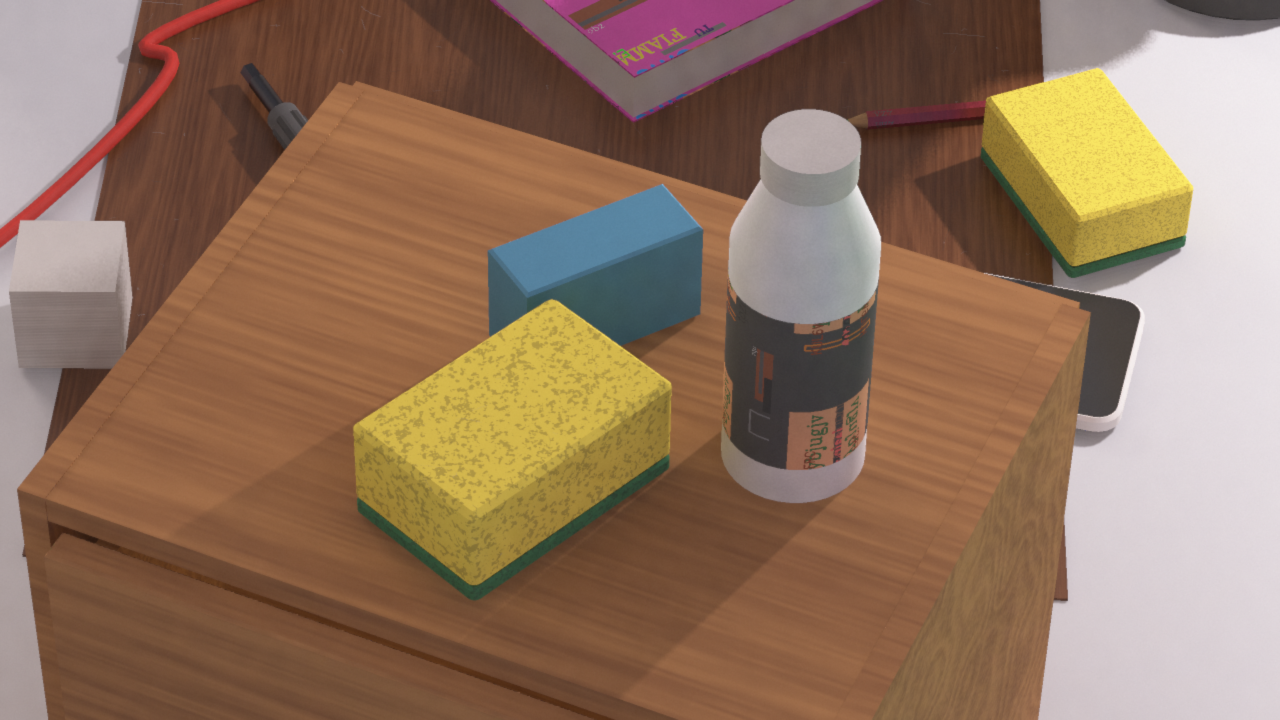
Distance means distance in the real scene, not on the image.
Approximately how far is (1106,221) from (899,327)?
0.38 metres

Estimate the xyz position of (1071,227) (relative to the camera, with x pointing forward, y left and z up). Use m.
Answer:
(1.681, -0.184, 0.057)

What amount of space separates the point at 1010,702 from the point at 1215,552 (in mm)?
208

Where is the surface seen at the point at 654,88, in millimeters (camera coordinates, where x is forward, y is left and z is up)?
(1768, -7, 122)

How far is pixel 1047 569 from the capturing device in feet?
4.58

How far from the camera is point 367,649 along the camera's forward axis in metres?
1.23

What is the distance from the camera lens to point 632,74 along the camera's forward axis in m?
1.75

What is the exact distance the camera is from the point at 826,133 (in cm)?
118.9

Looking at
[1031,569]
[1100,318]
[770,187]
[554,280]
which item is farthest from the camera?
[1100,318]

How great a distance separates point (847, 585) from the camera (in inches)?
48.65

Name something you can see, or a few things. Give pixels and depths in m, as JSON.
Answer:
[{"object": "block", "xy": [605, 268], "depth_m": 1.283}]

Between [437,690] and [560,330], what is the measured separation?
0.411 ft

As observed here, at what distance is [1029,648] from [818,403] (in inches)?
8.54

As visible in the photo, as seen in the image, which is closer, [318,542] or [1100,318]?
[318,542]

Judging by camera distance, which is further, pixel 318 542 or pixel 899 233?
pixel 899 233

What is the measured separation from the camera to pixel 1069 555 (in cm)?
158.2

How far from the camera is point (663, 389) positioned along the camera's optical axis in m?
1.24

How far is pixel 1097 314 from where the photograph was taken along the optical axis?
1.67 meters
